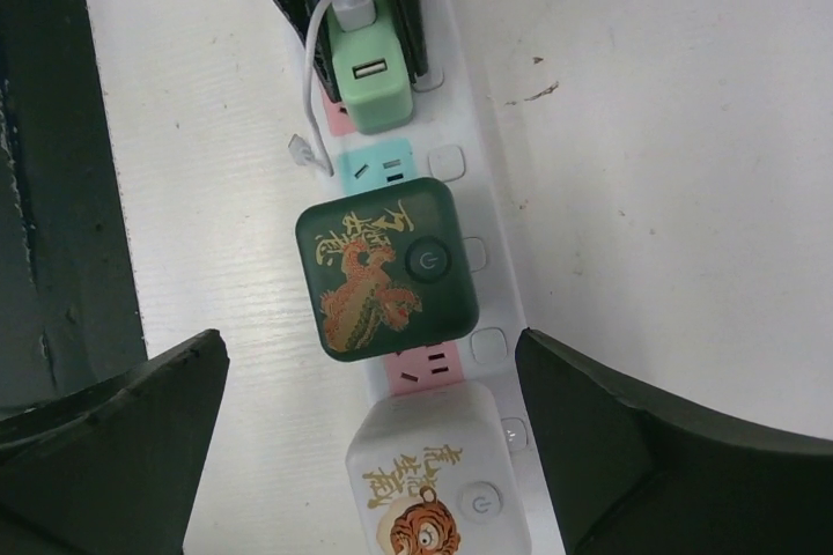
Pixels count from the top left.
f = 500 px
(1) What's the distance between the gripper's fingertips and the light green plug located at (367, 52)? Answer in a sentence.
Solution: Measured at the fingertips, my distance to the light green plug located at (367, 52) is 10.3 centimeters.
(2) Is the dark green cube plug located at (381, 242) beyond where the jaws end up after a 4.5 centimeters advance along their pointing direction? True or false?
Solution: False
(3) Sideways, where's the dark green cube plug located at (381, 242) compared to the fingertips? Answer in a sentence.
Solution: Centering the tool tip on the dark green cube plug located at (381, 242) calls for a sideways translation of 0.3 centimeters right.
